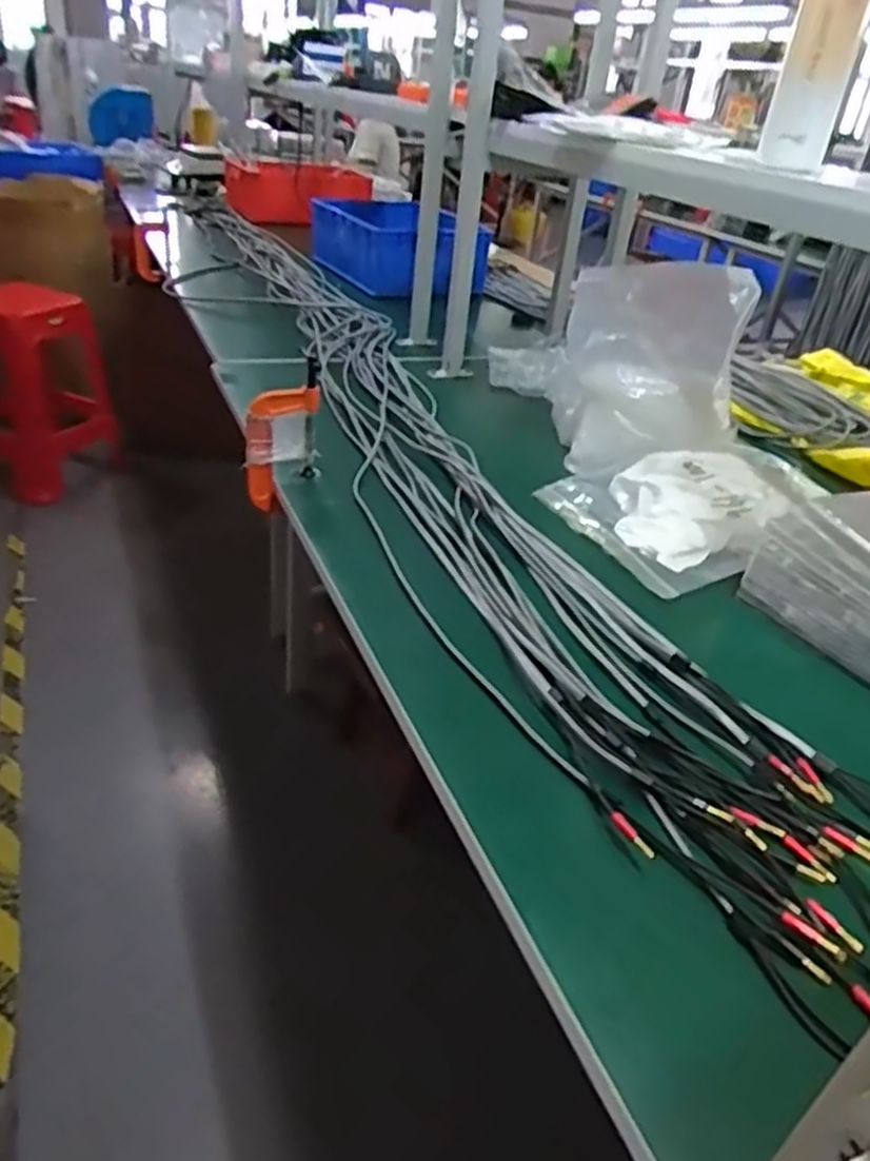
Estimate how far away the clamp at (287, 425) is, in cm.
106.8
